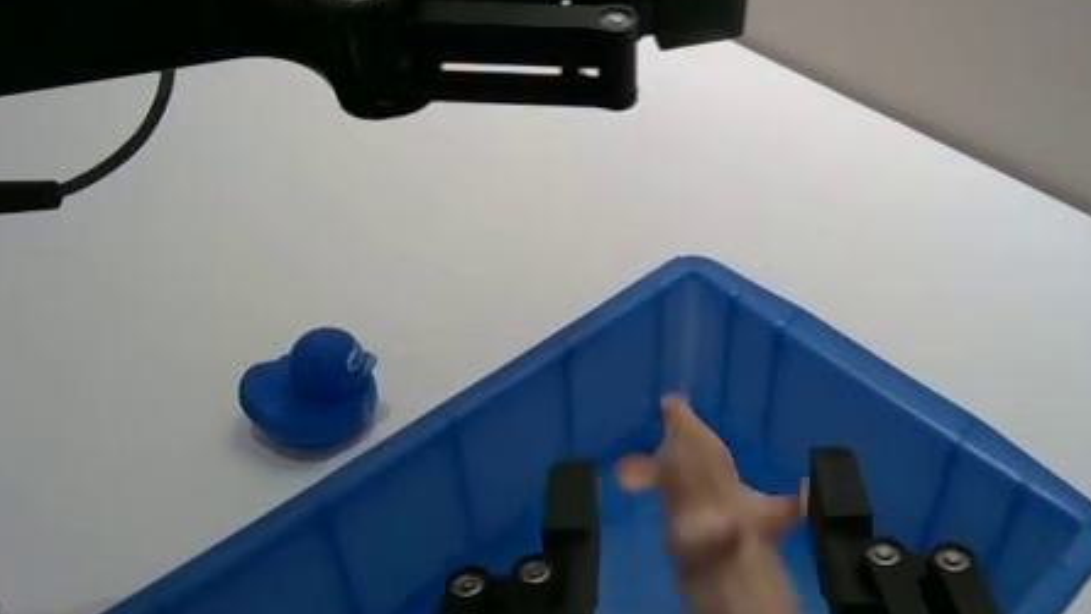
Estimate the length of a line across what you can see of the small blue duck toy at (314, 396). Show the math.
True size: about 5.2 cm
Opposite edges: (257, 432), (374, 360)
Size in pixels = sqrt((374 - 257)^2 + (432 - 360)^2) = 137 px
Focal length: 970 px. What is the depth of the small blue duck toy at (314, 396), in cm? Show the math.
Distance = focal length * true size / size in pixels = 970 * 5.2 / 137 = 36.8 cm
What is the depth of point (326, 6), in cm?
15.5
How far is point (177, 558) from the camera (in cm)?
34.6
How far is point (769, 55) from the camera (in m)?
0.656
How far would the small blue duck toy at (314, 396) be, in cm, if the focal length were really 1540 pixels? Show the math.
Distance = focal length * true size / size in pixels = 1540 * 5.2 / 137 = 58.5 cm
